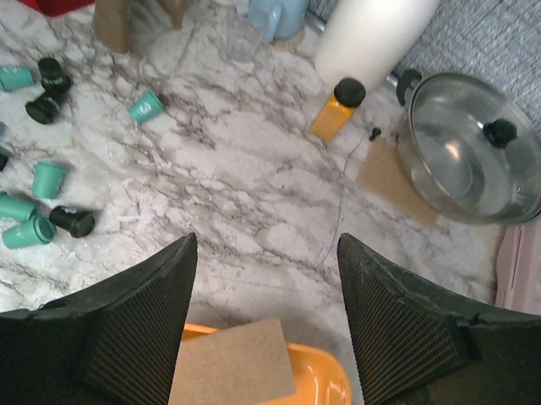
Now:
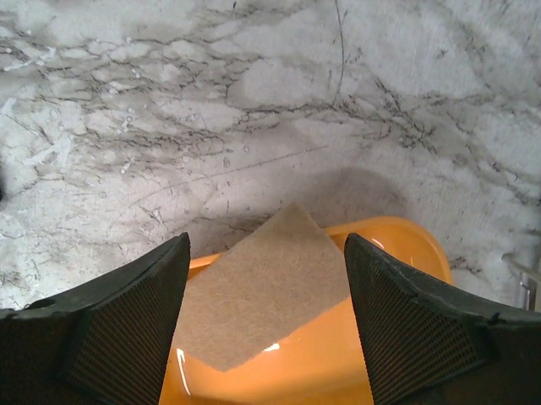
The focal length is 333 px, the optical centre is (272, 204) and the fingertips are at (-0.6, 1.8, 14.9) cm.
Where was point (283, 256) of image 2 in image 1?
[255, 348]
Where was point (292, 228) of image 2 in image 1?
[268, 331]
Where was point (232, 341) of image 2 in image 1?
[191, 397]
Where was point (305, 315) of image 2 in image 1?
[248, 399]
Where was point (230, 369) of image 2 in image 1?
out of view
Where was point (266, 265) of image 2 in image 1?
[243, 349]
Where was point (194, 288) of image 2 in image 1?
[193, 345]
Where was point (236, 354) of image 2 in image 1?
out of view
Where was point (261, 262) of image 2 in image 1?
[241, 346]
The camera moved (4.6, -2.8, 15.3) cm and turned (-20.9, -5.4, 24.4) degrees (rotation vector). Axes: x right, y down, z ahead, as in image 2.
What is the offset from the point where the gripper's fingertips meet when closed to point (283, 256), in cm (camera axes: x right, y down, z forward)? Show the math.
Same point in image 1: (255, 348)
Lens distortion: small
Corrected for the turn = (255, 348) rotated by (20.9, 5.4, -24.4) degrees = (318, 210)
Shift in y = 210 - 256 = -46 px
Pixels from centre = 210 - 204 = 6 px
Depth = (focal length · move down - pixels from centre · move ahead) / shift = (333 · (-2.8) - 6 · 15.3) / (-46) = (-932.4 - 91.8) / (-46) = -1024.2 / (-46) = 22.3 cm
Right of the camera = (x - centre x) · depth / focal length = (283 - 272) · 22.3 / 333 = 0.7 cm
Down from the camera = (y - centre y) · depth / focal length = (256 - 204) · 22.3 / 333 = 3.5 cm
From the fingertips = (right, down, depth) - fingertips = (0.7, 3.5, 22.3) - (-0.6, 1.8, 14.9) = (1.3, 1.7, 7.4) cm
Between the fingers? no
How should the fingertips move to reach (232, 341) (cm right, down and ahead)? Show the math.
Same point in image 1: (191, 397)
Lens distortion: small
Corrected for the turn = (191, 397) rotated by (20.9, 5.4, -24.4) degrees = (282, 267)
Shift in y = 267 - 341 = -74 px
Pixels from centre = 267 - 204 = 63 px
Depth = (focal length · move down - pixels from centre · move ahead) / shift = (333 · (-2.8) - 63 · 15.3) / (-74) = (-932.4 - 963.9) / (-74) = -1896.3 / (-74) = 25.6 cm
Right of the camera = (x - centre x) · depth / focal length = (232 - 272) · 25.6 / 333 = -3.1 cm
Down from the camera = (y - centre y) · depth / focal length = (341 - 204) · 25.6 / 333 = 10.5 cm
From the fingertips = (right, down, depth) - fingertips = (-3.1, 10.5, 25.6) - (-0.6, 1.8, 14.9) = (-2.5, 8.7, 10.7) cm
Between the fingers? no
